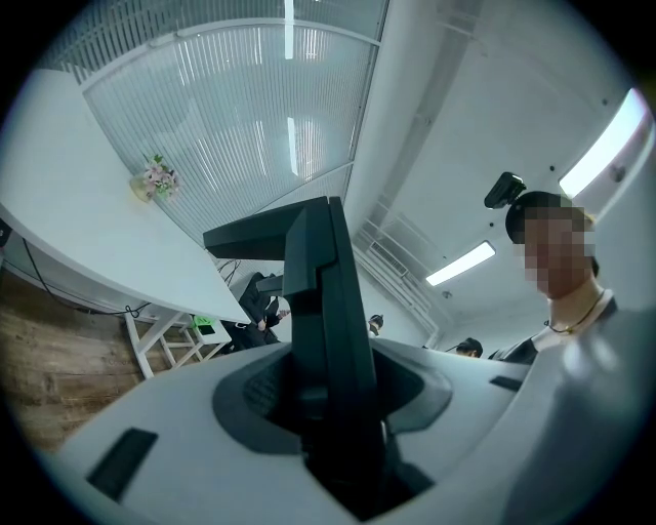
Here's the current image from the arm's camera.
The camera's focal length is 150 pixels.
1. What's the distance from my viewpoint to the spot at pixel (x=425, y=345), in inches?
100.4 in
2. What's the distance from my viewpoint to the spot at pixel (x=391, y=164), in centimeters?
203.7 cm
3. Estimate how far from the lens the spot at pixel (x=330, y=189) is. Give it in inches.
59.9 in
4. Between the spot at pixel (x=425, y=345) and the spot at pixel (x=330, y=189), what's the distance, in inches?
127.5 in
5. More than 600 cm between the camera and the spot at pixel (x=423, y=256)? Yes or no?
No
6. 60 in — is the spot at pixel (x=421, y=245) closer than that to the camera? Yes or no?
No
